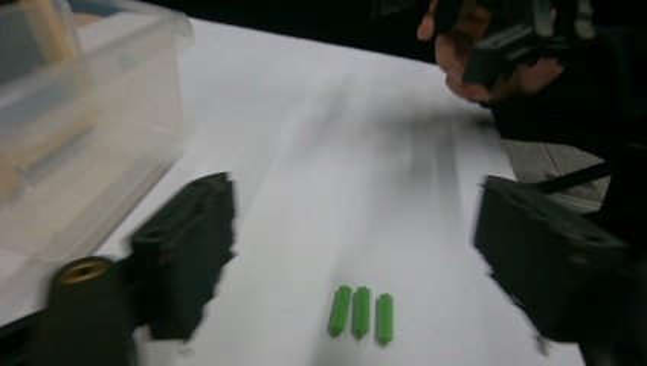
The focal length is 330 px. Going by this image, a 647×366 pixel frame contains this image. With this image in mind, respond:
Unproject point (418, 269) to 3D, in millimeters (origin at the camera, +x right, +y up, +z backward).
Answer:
(58, -52, -196)

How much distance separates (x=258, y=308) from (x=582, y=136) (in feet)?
1.14

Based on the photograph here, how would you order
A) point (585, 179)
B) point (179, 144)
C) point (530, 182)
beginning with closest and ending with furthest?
point (179, 144), point (585, 179), point (530, 182)

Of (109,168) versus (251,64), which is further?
(251,64)

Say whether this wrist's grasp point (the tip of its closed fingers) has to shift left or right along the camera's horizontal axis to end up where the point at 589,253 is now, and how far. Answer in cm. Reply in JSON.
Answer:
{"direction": "right", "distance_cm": 4.1}

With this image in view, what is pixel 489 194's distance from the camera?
0.295ft

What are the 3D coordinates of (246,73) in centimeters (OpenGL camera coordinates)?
(-8.3, 11.9, -36.2)

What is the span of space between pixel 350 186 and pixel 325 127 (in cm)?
8.0

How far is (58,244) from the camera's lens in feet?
0.47

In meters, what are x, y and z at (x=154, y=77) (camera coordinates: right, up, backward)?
(-0.089, 0.056, -0.175)

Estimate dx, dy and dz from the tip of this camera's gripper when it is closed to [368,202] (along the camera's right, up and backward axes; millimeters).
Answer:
(22, -7, -122)

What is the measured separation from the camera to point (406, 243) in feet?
0.69

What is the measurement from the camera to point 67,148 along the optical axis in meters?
0.13

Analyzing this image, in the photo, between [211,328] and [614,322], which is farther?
[211,328]

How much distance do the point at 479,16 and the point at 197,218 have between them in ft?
0.93

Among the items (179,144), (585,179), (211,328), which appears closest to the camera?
(211,328)

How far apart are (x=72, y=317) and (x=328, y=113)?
28.7 cm

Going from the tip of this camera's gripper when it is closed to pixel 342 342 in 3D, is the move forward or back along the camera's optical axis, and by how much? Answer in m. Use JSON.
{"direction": "forward", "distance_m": 0.046}

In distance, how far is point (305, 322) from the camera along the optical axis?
6.43 inches

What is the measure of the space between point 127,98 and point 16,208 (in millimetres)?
67

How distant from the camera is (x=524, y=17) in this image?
199 mm

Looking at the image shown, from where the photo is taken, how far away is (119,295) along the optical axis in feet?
0.18

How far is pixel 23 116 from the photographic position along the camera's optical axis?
106 millimetres

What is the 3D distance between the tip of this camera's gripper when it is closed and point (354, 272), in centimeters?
8.9

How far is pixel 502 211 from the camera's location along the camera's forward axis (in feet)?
0.28
